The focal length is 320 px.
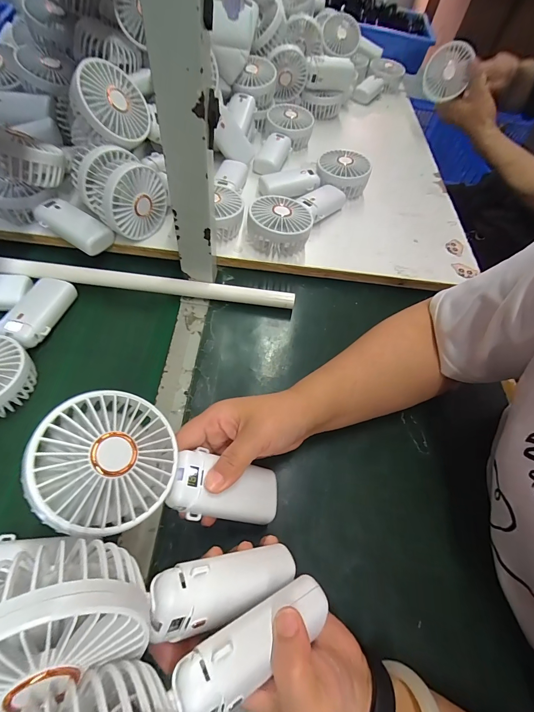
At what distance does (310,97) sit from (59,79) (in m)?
0.445

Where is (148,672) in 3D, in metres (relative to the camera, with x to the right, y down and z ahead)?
(-0.059, 0.157, 0.159)

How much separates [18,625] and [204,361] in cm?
26.3

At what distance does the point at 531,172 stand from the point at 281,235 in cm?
58.8

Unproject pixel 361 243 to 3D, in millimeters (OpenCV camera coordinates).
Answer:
(144, -172, 489)

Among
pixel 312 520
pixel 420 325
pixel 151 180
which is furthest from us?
pixel 151 180

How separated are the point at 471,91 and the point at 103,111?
0.710 m

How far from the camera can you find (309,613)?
7.58 inches

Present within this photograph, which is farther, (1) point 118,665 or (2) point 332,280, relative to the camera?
(2) point 332,280

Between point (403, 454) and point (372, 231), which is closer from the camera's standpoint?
point (403, 454)

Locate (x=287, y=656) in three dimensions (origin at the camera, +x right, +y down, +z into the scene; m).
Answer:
(0.011, 0.159, 0.169)

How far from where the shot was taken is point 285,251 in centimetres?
44.2

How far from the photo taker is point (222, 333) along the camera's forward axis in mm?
390

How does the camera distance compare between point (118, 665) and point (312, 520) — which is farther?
point (312, 520)

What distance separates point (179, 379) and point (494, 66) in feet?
2.889

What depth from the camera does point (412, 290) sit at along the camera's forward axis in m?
0.465

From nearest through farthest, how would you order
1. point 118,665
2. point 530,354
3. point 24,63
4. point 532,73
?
point 118,665, point 530,354, point 24,63, point 532,73

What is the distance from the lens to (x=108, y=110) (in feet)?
1.243

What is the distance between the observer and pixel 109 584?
148 mm

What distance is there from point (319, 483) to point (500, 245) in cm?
78.2

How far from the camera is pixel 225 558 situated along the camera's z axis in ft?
0.674

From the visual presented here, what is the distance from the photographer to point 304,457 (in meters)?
0.331

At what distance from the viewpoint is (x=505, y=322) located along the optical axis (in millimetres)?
252
